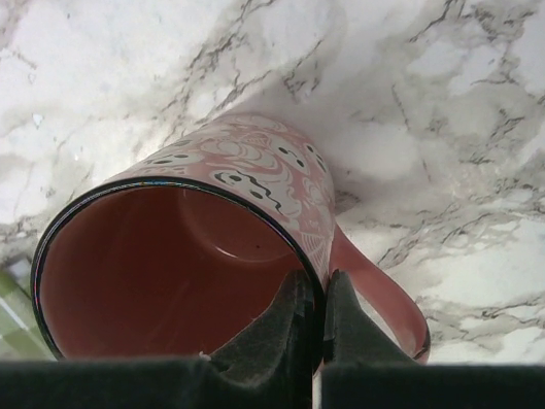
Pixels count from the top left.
- Need the closer of point (263, 86) and point (496, 9) to the camera.
= point (496, 9)
- How far back from the lens is point (378, 141)? (Unit: metres) Digits only.
= 0.222
- Looking at this photo, what's the depth of point (426, 35)? (Unit: metres) Digits only.
= 0.200
- What's the distance from my viewpoint to point (156, 124)? (Unit: metres) Digits only.
= 0.244
- depth from camera for point (126, 308)
(Unit: metres) Digits only.
= 0.171
- Is point (497, 44) at less than 0.5 meters from the camera? Write 1 for yes and 0 for no.
= 1
- What is the direct line distance between point (426, 35) and point (496, 9)? (Unit: metres) Digits only.
= 0.032
